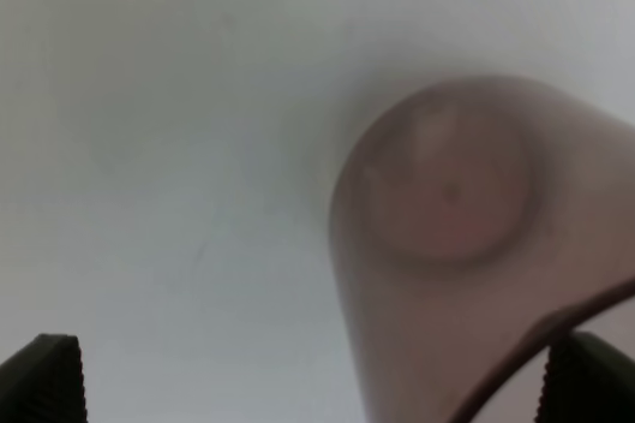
Q1. Figure out the distance from the fingertips to the cup at 469,249. In cm, please. No need to be exact. Say it as you would aloud.
A1. seven centimetres

